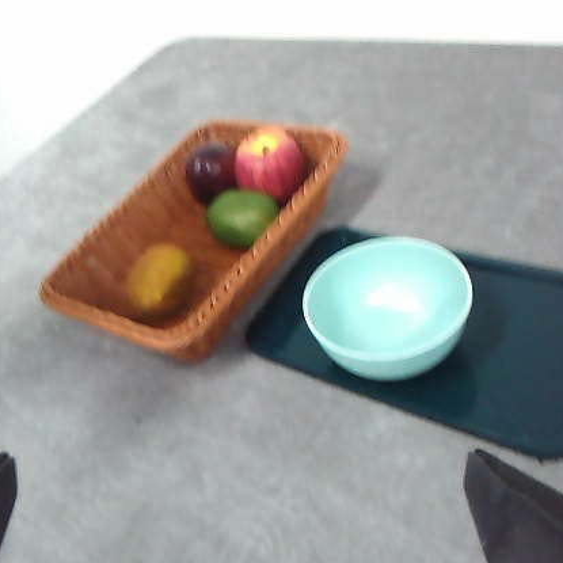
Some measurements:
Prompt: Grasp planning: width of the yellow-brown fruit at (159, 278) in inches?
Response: 2.5

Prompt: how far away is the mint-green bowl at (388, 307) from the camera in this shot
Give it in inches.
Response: 19.6

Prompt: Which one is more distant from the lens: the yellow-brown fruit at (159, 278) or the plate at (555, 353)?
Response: yellow-brown fruit

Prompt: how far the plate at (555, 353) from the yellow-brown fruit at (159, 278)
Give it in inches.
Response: 12.6

